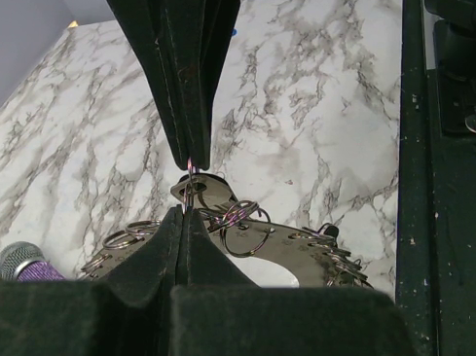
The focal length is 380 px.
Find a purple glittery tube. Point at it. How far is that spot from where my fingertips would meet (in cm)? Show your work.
Where the fingertips would meet: pixel (184, 219), depth ≈ 14.9 cm
Purple glittery tube: pixel (39, 270), depth ≈ 40.5 cm
Ahead = object depth - fingertip depth = 40.5 - 14.9 = 25.6 cm
Right of the fingertips ≈ -16.7 cm
Down from the fingertips ≈ 8.8 cm
Total distance = √(ahead² + right² + down²) = √(25.6² + (-16.7)² + 8.8²) = 31.8 cm
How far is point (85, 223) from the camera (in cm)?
48.2
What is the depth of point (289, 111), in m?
0.490
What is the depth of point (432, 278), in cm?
32.0
